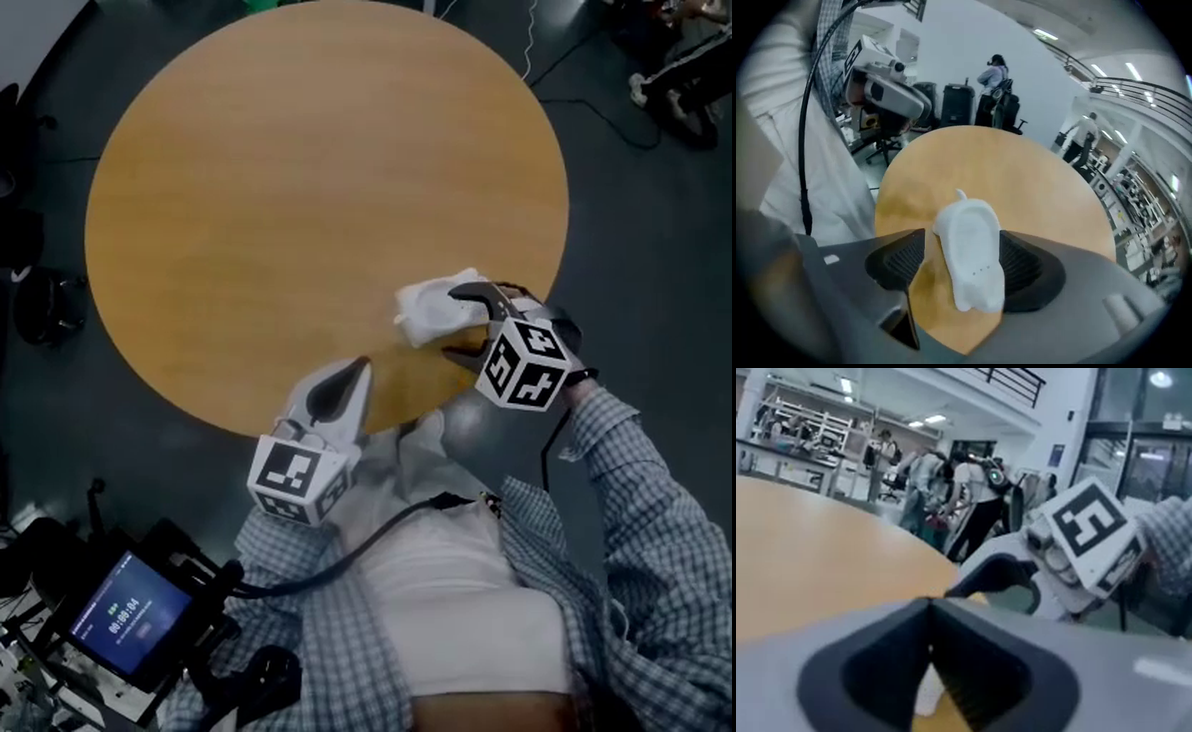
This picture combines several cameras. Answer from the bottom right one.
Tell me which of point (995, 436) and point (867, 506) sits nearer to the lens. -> point (867, 506)
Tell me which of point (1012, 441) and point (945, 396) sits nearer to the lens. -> point (945, 396)
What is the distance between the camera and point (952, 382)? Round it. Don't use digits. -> two hundred seventy centimetres
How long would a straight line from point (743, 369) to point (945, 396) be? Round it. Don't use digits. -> four hundred fifty centimetres
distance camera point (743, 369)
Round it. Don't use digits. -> two hundred thirty-seven centimetres
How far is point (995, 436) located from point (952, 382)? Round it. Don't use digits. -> one hundred eighty-seven centimetres
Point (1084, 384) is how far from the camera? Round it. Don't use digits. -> two hundred eighty-three centimetres
